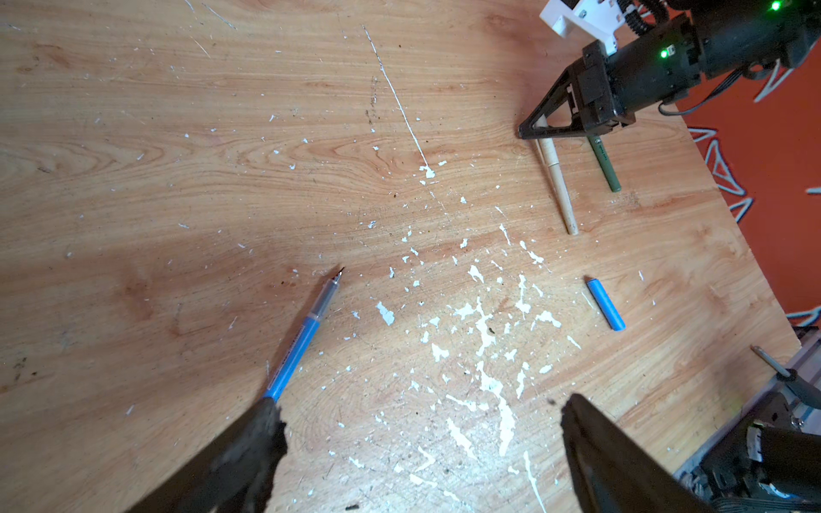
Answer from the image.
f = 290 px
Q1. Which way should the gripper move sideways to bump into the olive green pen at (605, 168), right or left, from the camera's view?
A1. right

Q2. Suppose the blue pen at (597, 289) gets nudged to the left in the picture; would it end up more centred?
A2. yes

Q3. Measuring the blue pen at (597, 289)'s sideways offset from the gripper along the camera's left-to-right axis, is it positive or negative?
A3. positive

